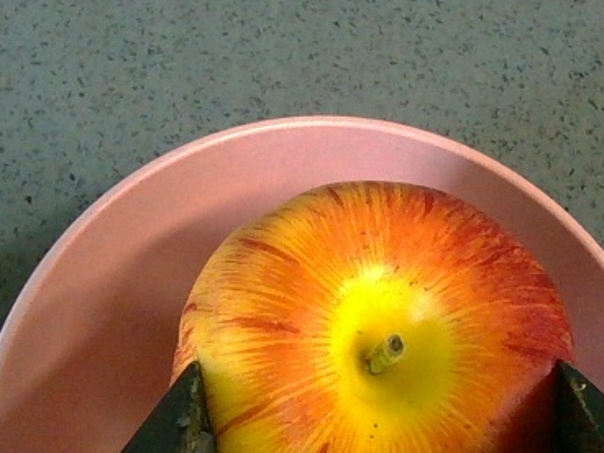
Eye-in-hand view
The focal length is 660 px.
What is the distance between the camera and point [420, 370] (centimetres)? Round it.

9cm.

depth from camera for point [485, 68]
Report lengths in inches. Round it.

9in.

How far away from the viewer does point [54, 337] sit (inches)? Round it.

5in.

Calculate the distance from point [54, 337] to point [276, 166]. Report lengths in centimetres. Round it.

6cm.

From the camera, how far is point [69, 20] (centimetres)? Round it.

24cm.

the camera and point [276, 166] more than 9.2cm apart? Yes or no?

Yes.

